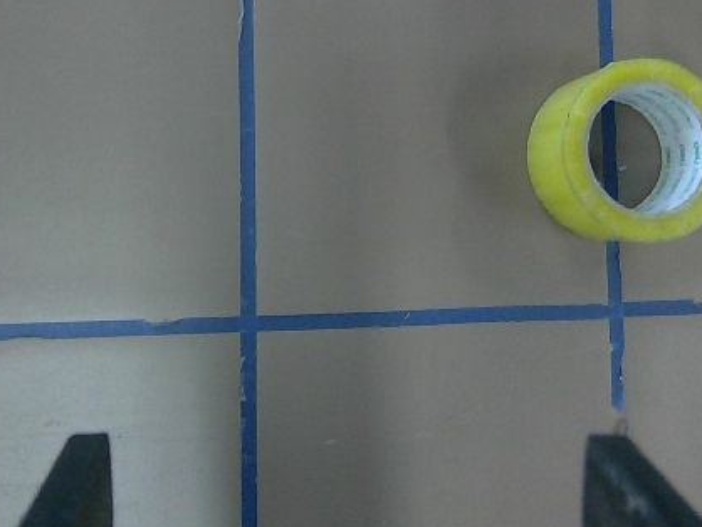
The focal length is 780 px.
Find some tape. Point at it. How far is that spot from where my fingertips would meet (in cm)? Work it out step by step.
Where the fingertips would meet: pixel (341, 453), depth ≈ 16.0 cm
Tape: pixel (664, 91), depth ≈ 48.1 cm
Ahead = object depth − fingertip depth = 48.1 − 16.0 = 32.1 cm
Right of the fingertips ≈ 22.4 cm
Down from the fingertips ≈ -10.9 cm
Straight-line distance = √(ahead² + right² + down²) = √(32.1² + 22.4² + (-10.9)²) = 40.6 cm
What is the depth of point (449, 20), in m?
0.515
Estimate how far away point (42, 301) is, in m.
0.476
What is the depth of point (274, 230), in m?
0.493
